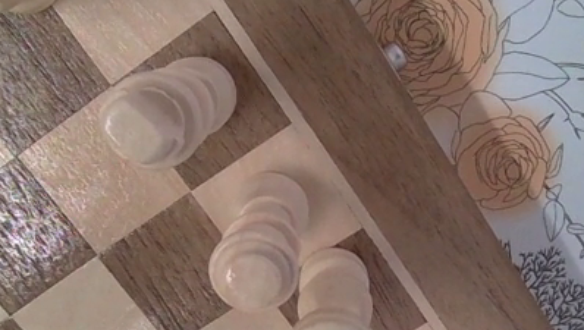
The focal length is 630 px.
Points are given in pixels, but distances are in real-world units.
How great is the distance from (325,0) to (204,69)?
31mm

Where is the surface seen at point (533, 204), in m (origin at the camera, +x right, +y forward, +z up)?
(0.068, 0.175, -0.011)

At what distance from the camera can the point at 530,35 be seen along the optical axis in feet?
0.543

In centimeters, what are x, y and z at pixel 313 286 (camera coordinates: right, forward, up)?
(0.5, 13.6, -2.7)

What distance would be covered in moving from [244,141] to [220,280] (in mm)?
50

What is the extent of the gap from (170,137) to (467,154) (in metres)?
0.101

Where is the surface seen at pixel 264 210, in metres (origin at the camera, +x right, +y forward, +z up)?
(-0.006, 0.131, -0.010)

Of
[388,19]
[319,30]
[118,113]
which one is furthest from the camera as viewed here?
[388,19]

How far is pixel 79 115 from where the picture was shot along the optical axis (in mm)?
151

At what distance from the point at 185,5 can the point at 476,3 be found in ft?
0.244

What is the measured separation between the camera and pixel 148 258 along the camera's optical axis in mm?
158

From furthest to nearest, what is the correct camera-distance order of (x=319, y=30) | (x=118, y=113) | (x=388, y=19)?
1. (x=388, y=19)
2. (x=319, y=30)
3. (x=118, y=113)

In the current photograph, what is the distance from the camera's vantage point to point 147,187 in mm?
154

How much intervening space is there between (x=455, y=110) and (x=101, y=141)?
0.092 m

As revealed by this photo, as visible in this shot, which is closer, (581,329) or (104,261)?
(104,261)

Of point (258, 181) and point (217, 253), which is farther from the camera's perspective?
point (258, 181)

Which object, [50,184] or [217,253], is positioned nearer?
[217,253]

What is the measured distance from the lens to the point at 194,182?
153 millimetres

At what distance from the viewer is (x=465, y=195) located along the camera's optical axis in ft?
0.496

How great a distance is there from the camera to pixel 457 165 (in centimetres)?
17.4

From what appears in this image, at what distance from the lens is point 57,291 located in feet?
0.529

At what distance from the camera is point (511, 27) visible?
0.543ft

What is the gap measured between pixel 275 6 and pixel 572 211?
0.333ft
